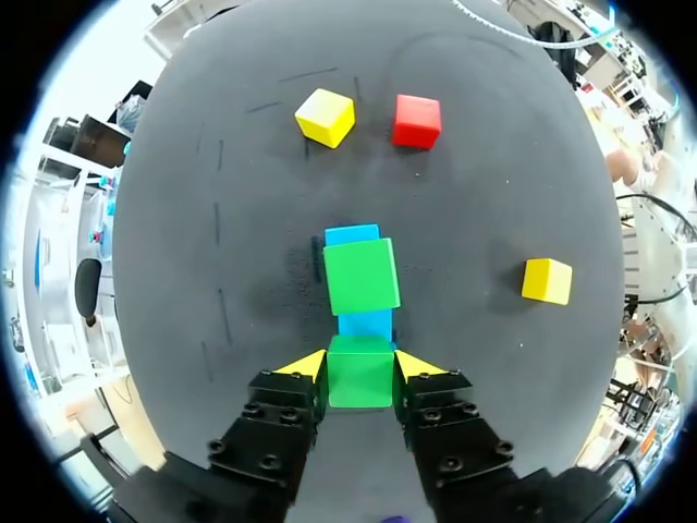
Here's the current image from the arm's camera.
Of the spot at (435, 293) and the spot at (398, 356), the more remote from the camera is the spot at (435, 293).
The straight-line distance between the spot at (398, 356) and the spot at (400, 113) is 5.7 inches.
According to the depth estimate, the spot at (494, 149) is 6.0 inches from the camera.
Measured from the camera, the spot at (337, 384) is 3.8 inches away.
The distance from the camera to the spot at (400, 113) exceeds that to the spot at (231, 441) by 3.2 inches.
